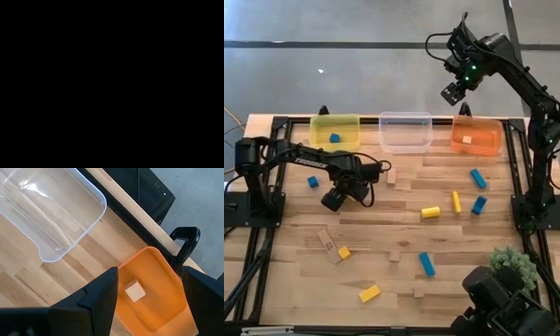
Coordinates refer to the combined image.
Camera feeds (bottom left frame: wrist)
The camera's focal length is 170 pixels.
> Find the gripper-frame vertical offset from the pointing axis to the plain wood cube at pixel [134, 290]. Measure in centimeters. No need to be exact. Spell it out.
fifteen centimetres down
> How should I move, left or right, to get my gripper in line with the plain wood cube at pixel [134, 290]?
left
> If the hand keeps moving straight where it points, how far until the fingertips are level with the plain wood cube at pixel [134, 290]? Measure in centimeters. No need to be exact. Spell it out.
nineteen centimetres
